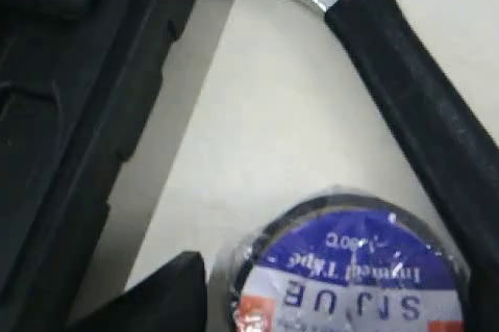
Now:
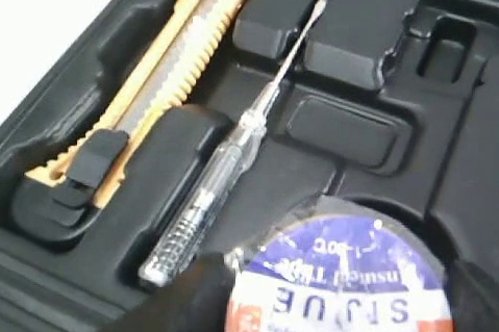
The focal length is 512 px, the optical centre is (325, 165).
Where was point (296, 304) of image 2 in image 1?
moved
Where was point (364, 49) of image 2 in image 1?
out of view
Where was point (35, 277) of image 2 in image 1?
out of view
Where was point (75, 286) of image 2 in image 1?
out of view
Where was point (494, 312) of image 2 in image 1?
on the gripper
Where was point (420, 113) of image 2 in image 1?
out of view
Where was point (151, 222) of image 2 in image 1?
out of view
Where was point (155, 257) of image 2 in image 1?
out of view
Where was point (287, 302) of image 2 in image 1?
moved
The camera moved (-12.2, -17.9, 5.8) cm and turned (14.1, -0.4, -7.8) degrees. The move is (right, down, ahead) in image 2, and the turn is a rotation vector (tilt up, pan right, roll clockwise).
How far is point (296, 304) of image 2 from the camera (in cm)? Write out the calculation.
Same point in image 1: it moved, so can't triangulate
Depth ≈ 9.8 cm
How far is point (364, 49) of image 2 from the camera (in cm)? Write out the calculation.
Same point in image 1: out of view, so can't triangulate
Depth ≈ 20.6 cm
